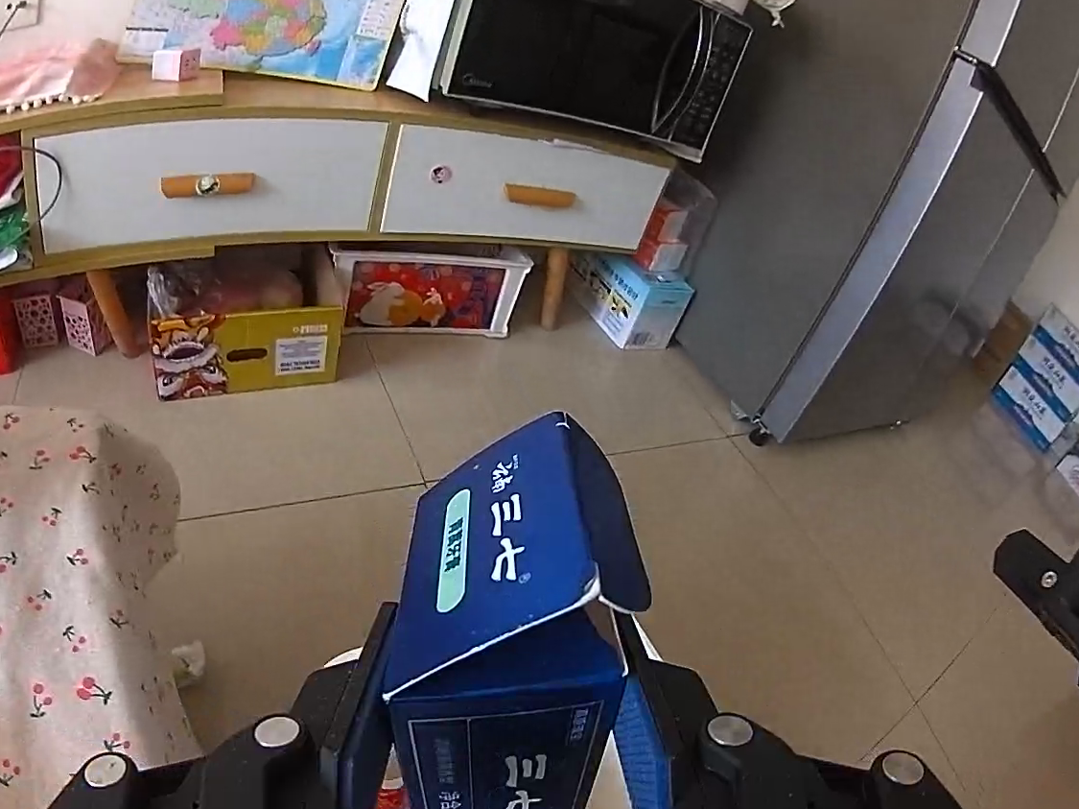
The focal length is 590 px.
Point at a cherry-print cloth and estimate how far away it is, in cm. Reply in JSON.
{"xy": [12, 630], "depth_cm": 20.8}
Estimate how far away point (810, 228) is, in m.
0.843
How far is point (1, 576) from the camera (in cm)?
22.1
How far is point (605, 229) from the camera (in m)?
0.943
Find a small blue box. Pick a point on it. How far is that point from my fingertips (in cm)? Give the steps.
Where the fingertips would meet: at (503, 629), depth ≈ 13.1 cm
Small blue box: at (503, 686), depth ≈ 8.8 cm
Forward = object depth − fingertip depth = 8.8 − 13.1 = -4.3 cm
Right of the fingertips ≈ 0.0 cm
Down from the fingertips ≈ -0.2 cm
Straight-line distance = √(forward² + right² + down²) = √((-4.3)² + 0.0² + (-0.2)²) = 4.3 cm
